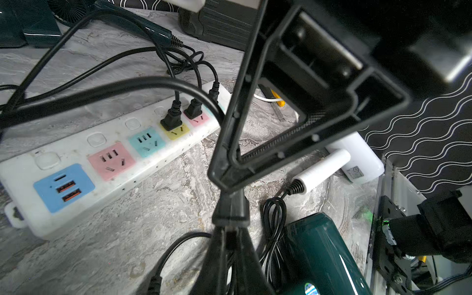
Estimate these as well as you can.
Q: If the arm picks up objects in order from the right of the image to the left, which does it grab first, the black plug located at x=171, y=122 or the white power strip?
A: the black plug
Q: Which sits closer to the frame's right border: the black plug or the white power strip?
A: the black plug
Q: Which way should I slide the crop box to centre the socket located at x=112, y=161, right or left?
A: left
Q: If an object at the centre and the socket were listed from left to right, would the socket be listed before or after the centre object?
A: before
